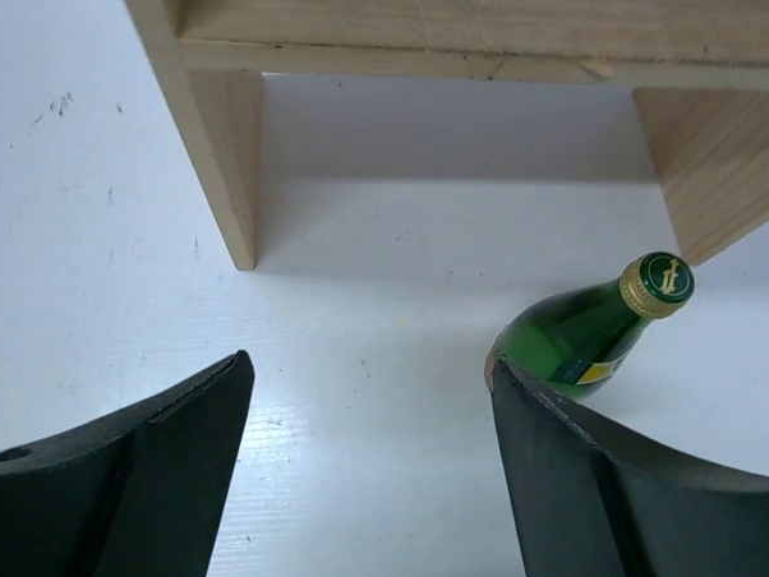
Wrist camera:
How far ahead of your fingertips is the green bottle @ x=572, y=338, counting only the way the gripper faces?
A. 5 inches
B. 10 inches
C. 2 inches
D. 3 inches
D.

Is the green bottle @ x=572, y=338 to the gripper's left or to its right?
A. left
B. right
B.

